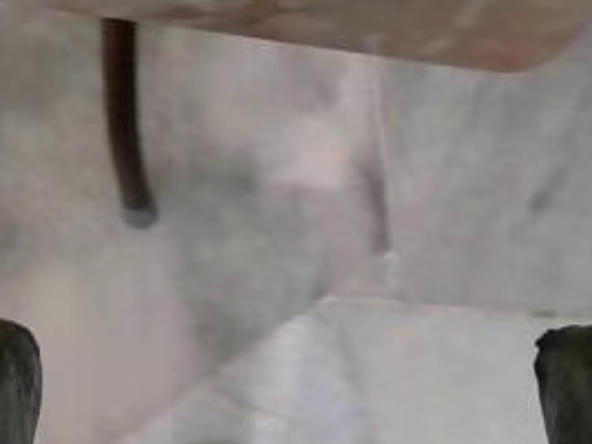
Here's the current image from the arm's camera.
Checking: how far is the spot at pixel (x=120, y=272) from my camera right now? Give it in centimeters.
65.0cm
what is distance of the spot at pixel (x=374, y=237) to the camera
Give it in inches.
26.4in
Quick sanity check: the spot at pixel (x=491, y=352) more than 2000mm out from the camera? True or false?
False
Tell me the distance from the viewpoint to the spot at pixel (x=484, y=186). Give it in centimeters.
68.3cm
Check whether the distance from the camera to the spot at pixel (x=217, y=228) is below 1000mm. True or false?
True
